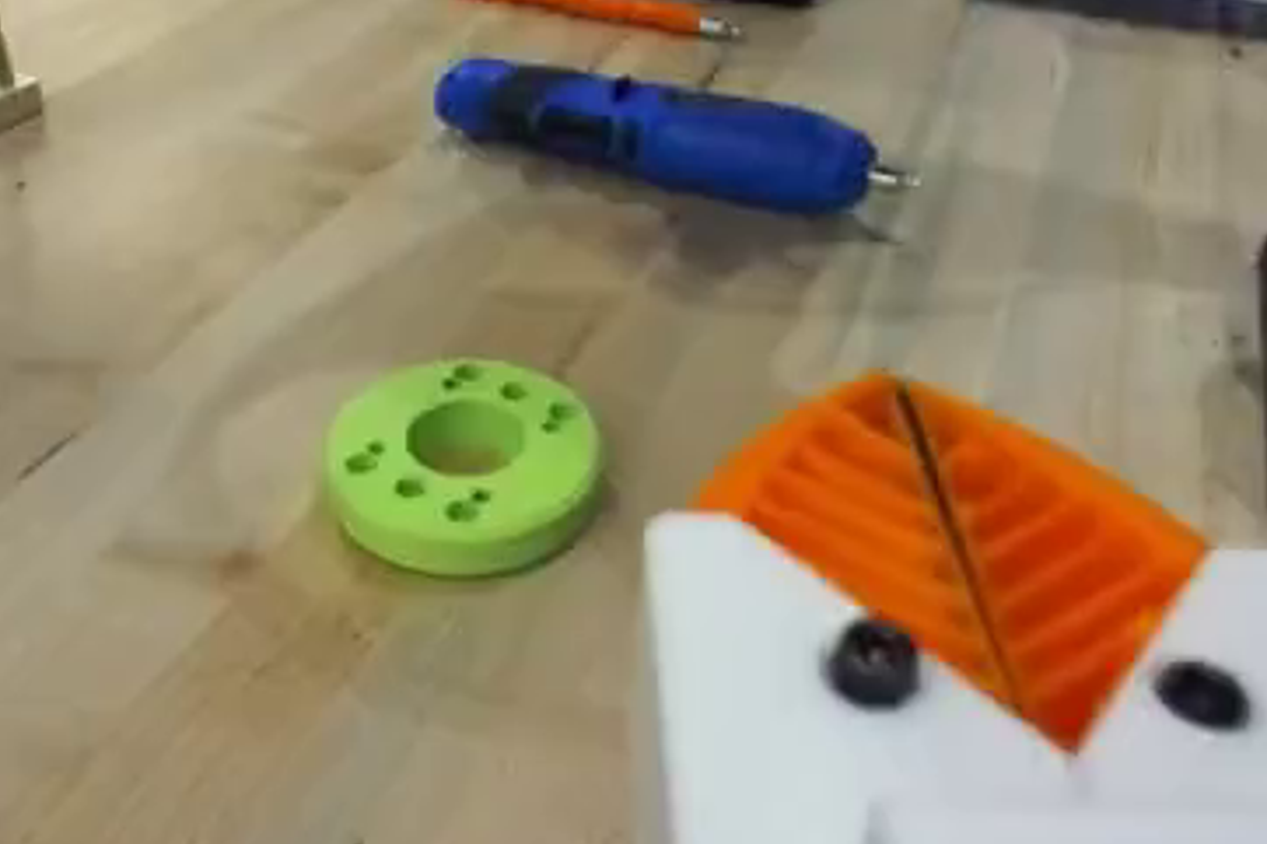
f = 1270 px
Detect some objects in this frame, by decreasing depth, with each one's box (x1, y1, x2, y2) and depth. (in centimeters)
- blue electric screwdriver: [434, 60, 914, 214], 54.9 cm
- green plastic ring: [326, 357, 602, 578], 42.1 cm

